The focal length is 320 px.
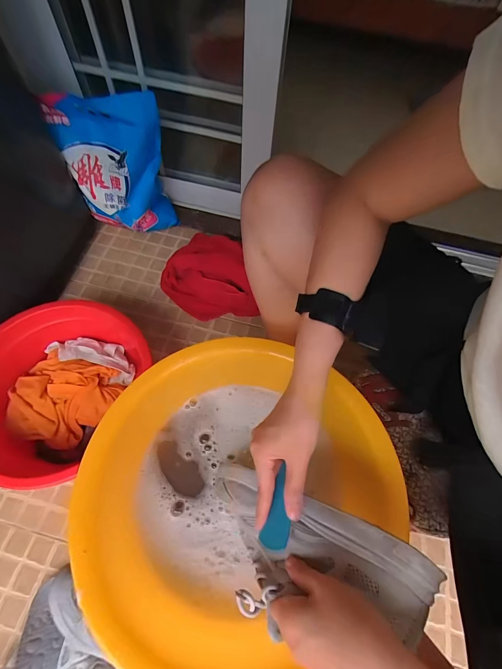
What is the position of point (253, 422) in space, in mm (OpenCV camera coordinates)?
(4, 137, 496)

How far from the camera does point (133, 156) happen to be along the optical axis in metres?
0.79

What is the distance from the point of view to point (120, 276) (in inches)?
36.91

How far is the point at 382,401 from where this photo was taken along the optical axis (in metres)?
0.52

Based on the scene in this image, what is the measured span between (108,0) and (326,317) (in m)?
0.88

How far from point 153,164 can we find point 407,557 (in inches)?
36.44

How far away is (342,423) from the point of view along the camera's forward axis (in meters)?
0.45

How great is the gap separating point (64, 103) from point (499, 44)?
0.83 metres

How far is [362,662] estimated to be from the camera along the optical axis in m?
0.22

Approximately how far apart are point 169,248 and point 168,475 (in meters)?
0.74

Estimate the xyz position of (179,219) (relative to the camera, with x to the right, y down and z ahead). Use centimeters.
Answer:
(-22.8, -36.8, 100.9)

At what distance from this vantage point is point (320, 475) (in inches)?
18.07

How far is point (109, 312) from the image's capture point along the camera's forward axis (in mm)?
711

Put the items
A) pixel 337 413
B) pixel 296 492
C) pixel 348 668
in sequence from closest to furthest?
1. pixel 348 668
2. pixel 296 492
3. pixel 337 413

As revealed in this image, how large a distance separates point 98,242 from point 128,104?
42.9cm

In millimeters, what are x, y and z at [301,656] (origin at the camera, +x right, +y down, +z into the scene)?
(41, 258, 254)

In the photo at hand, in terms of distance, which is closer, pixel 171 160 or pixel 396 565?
pixel 396 565

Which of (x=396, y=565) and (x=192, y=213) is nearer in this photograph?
(x=396, y=565)

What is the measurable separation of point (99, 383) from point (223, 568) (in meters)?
0.51

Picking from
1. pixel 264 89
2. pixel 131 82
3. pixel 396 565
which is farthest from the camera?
pixel 131 82

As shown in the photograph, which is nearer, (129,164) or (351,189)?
(351,189)

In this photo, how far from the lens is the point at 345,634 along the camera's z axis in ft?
0.78

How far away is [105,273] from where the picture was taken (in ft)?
3.12
